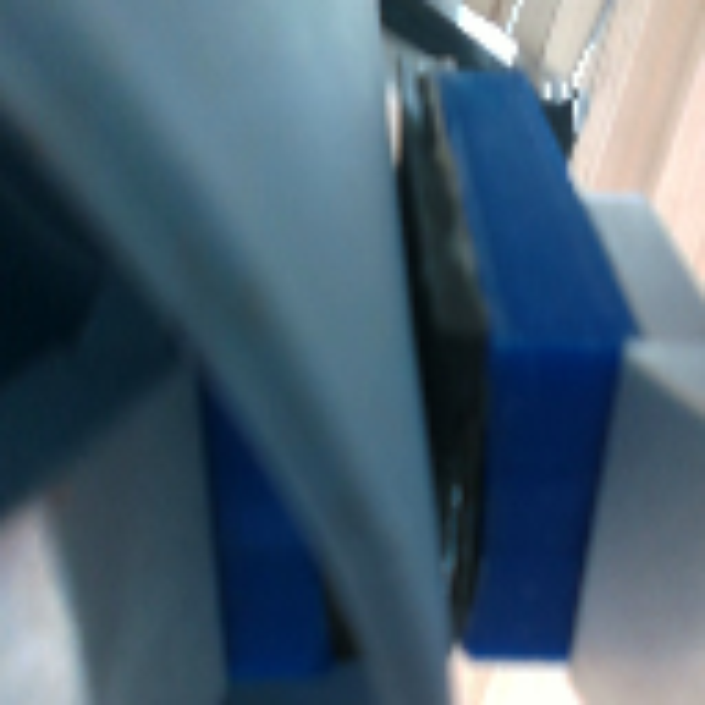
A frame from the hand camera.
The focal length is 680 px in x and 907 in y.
Estimate depth: the point at (669, 162). Report lengths in millimetres. 341 millimetres
Estimate depth: the point at (608, 173). Report lengths in millimetres. 340 millimetres
Estimate depth: the point at (647, 96). Report lengths in millimetres. 331 millimetres
Estimate depth: the point at (625, 179). Report lengths in millimetres. 342 millimetres
Estimate depth: the point at (597, 151). Report lengths in millimetres. 337 millimetres
Estimate depth: the point at (674, 212). Report lengths in millimetres. 348 millimetres
What depth would a depth sensor at the camera report for the point at (608, 112), in millimetres? 333 millimetres
How far apart are the point at (608, 112) and the point at (647, 96) in real space, point to point, in millimetres? 19 millimetres
